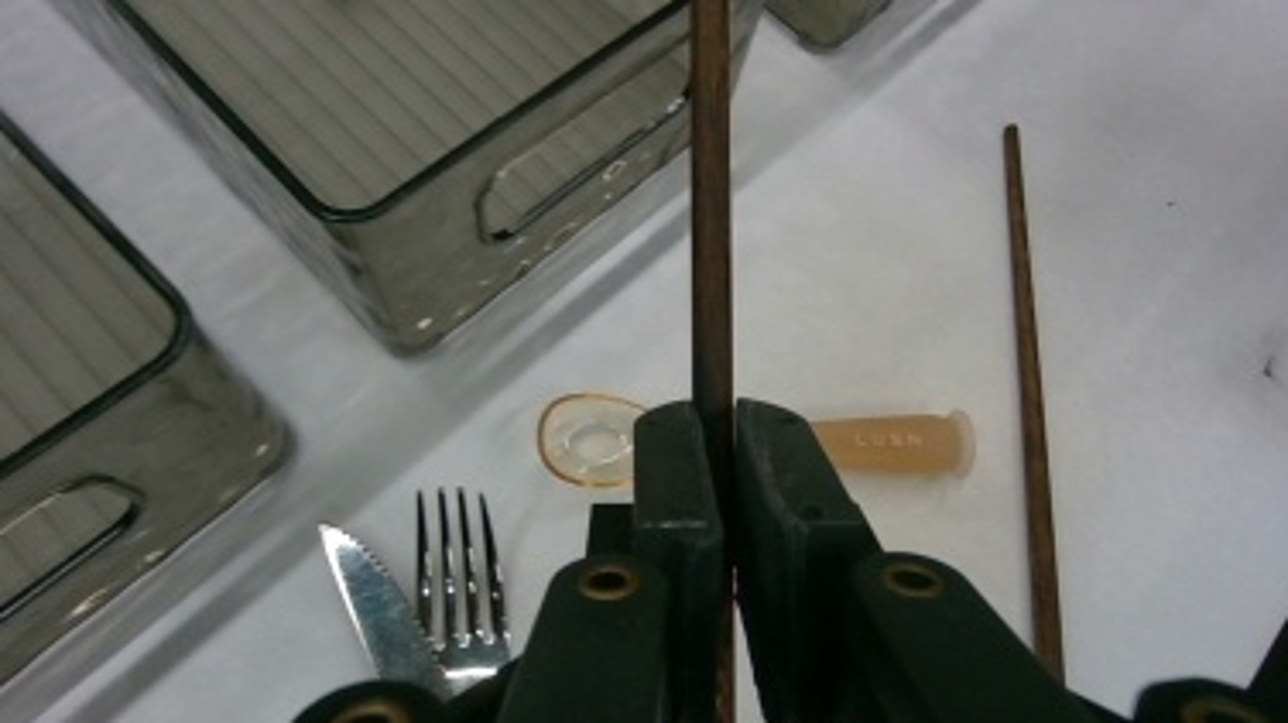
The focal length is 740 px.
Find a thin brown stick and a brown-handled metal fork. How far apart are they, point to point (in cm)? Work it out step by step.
Thin brown stick: at (1029, 371), depth ≈ 24.7 cm
Brown-handled metal fork: at (460, 573), depth ≈ 20.5 cm
Offset across the image ≈ 18.9 cm
Depth offset = 24.7 - 20.5 = 4.2 cm
Distance = √(offset across the image² + depth offset²) = √(18.9² + 4.2²) = 19.4 cm
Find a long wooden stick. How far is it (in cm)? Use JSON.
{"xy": [710, 340], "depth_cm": 8.9}
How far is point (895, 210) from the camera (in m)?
0.265
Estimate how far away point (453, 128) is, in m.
0.252
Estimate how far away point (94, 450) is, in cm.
14.1
